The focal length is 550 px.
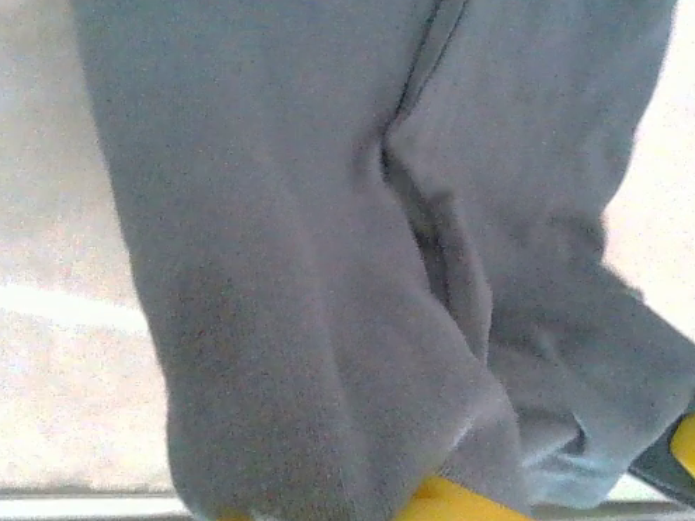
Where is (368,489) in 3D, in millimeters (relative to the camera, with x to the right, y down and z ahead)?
(3, 33, 77)

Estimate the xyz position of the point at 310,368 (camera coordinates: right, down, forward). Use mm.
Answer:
(-6, 18, 89)

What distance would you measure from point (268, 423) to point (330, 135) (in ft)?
0.398

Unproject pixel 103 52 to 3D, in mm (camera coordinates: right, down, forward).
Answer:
(-62, -53, 144)

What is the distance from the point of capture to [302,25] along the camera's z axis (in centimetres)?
17.1

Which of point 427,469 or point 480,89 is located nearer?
point 427,469

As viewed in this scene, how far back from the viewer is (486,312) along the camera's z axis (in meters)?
0.199

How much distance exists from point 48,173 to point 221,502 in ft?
0.392

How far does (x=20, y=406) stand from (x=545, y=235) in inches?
8.39

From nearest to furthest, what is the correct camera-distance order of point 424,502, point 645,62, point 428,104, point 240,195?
point 424,502, point 240,195, point 428,104, point 645,62

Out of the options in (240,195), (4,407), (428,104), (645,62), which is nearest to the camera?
(240,195)

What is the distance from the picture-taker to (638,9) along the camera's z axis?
236 millimetres

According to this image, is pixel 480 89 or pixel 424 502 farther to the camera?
pixel 480 89

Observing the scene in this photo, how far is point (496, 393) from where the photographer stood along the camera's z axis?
108 millimetres

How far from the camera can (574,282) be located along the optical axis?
23.4cm

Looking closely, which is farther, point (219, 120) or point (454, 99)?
point (454, 99)

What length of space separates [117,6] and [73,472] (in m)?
0.148

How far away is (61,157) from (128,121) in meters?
0.029

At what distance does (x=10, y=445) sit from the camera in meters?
0.175

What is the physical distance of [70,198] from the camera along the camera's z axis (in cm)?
16.1

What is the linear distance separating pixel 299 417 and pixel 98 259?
0.114 meters

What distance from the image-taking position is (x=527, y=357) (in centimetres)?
20.8

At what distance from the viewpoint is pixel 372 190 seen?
0.191 m
